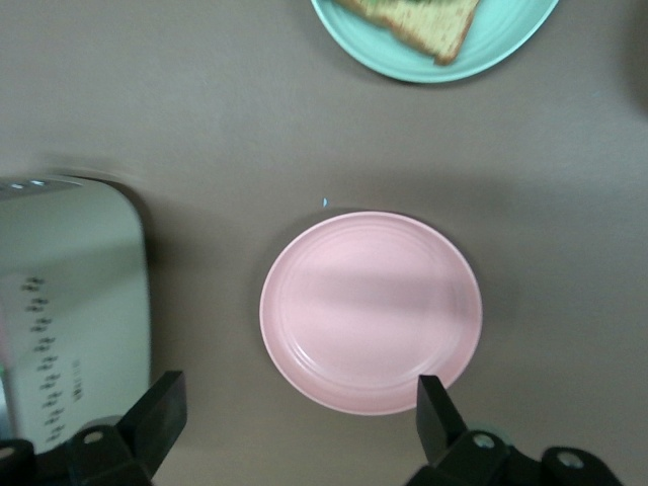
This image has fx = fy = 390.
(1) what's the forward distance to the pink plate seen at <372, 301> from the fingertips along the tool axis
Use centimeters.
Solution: approximately 21.0 centimeters
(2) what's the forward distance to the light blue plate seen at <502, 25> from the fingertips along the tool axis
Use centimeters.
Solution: approximately 15.5 centimeters
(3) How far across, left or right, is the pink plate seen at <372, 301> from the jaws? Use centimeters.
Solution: 5.3 centimeters right
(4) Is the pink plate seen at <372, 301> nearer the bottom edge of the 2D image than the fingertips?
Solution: no
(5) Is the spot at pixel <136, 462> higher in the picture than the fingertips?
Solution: no
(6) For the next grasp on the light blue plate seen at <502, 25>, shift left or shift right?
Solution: right
